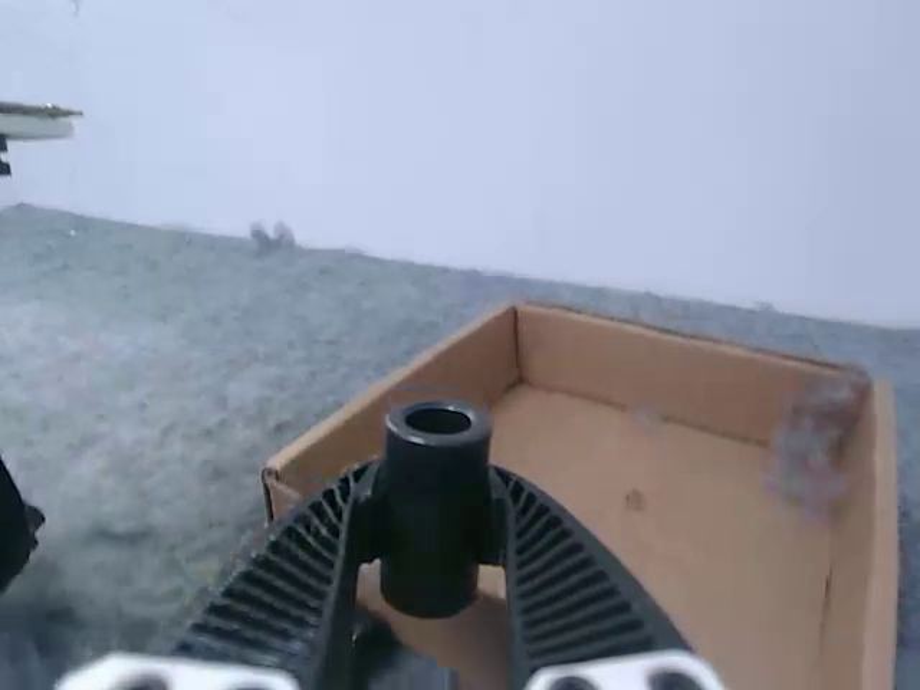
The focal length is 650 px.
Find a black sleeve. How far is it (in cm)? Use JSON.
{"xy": [433, 525], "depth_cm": 10.9}
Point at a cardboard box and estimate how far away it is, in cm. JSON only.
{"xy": [676, 377], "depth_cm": 27.0}
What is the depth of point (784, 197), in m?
0.372
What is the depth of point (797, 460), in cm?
23.9
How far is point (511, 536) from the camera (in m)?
0.100
